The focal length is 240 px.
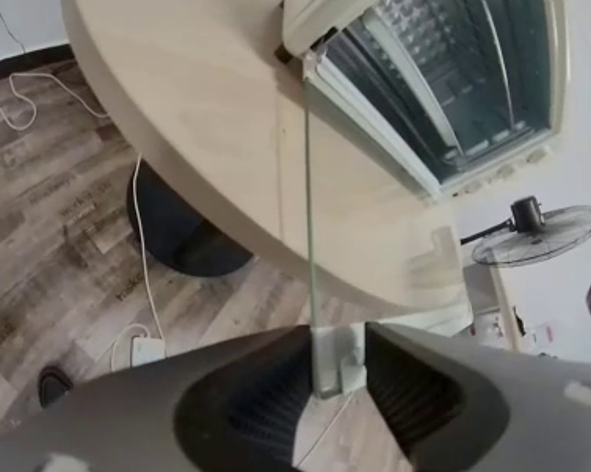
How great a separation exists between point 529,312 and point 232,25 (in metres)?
3.551

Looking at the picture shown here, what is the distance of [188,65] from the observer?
0.109 m

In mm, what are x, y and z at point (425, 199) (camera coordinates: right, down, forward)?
(209, -56, 341)

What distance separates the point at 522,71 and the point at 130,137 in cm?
43.7

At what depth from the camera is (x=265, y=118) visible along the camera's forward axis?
5.54 inches

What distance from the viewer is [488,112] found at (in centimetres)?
28.7

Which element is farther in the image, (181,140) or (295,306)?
(295,306)

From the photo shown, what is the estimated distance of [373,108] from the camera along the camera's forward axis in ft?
0.728

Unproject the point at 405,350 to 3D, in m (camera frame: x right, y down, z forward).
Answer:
(0.036, 0.040, 0.072)

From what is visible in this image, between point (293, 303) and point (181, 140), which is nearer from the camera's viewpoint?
point (181, 140)

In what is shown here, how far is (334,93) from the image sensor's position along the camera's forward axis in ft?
0.606

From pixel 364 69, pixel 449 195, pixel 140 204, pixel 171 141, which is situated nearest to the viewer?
pixel 171 141

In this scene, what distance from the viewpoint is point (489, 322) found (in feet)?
6.014

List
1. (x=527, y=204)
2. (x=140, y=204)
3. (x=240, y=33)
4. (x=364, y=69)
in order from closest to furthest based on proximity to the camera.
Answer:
(x=240, y=33) < (x=364, y=69) < (x=140, y=204) < (x=527, y=204)

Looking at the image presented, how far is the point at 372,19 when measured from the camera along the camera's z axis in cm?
15.0

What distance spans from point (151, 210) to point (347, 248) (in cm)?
78.8

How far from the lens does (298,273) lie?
13.1 centimetres

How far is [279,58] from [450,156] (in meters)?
0.326

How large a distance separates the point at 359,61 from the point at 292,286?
966 mm

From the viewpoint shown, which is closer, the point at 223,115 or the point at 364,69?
the point at 223,115

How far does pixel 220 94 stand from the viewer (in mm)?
119

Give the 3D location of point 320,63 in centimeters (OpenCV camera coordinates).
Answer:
(1.7, -14.2, 16.5)

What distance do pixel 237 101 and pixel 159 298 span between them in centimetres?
73.4
